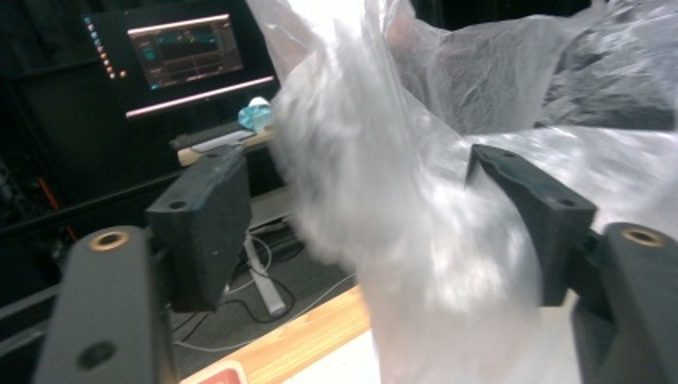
Out of the spot at pixel (31, 208) and the spot at pixel (123, 50), which is closer in?
The spot at pixel (123, 50) is closest.

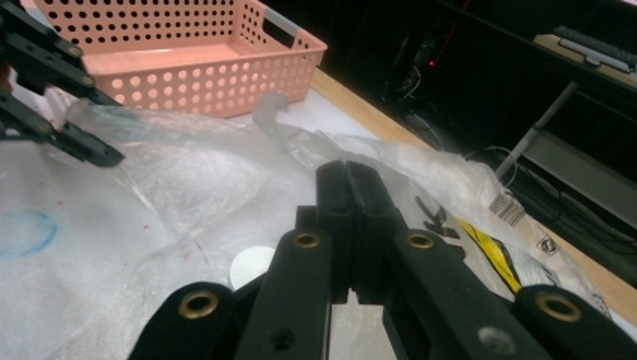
Out of the spot at pixel (335, 35) and the white cap at (251, 267), which is closer in?
The white cap at (251, 267) is closest.

